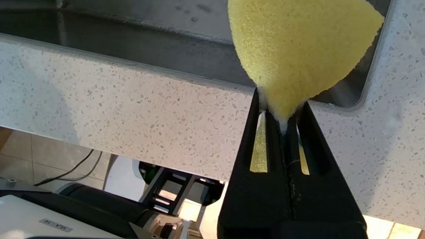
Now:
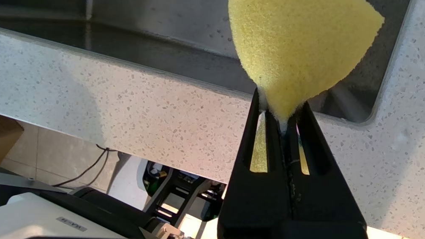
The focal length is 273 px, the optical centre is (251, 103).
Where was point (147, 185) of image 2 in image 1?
[144, 174]
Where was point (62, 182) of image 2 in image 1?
[59, 174]
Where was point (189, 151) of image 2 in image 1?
[169, 147]
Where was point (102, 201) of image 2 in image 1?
[91, 197]
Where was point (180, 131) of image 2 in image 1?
[158, 126]
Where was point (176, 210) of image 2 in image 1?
[174, 197]
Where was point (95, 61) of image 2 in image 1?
[59, 55]
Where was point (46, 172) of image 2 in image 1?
[42, 165]
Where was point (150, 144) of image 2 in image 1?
[128, 141]
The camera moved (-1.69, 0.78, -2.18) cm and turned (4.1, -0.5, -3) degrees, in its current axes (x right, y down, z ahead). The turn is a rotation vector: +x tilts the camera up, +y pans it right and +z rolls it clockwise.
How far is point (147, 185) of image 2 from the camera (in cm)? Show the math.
Match in image 1: (144, 174)
Lens distortion: small
Without the rotation = (144, 174) rotated by (-4.1, 0.5, 3) degrees = (140, 189)
Shift in x = 140 - 147 = -7 px, too small to triangulate
Estimated depth ≈ 107.8 cm
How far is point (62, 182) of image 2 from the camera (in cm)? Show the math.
Match in image 1: (59, 174)
Lens distortion: small
Without the rotation = (59, 174) rotated by (-4.1, 0.5, 3) degrees = (55, 184)
Shift in x = 55 - 62 = -7 px, too small to triangulate
Estimated depth ≈ 145.9 cm
